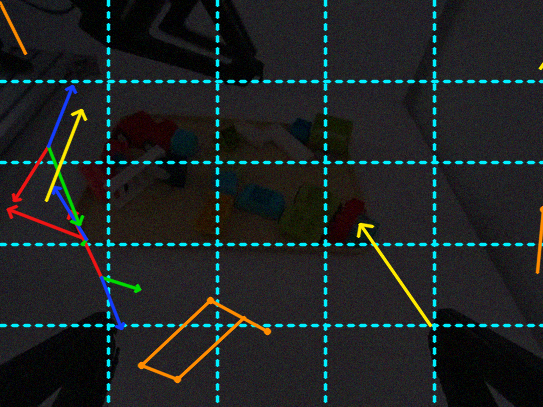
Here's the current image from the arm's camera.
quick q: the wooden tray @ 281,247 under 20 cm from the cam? no
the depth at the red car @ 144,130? 49.8 cm or so.
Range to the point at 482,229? About 50.5 cm.
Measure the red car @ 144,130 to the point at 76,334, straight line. Close to 46.8 cm.
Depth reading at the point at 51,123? It's about 53.3 cm away.
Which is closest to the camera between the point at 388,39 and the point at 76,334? The point at 76,334 sits closer.
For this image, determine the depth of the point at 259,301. The depth is 37.0 cm.
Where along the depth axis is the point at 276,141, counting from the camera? I'd estimate 55.0 cm.
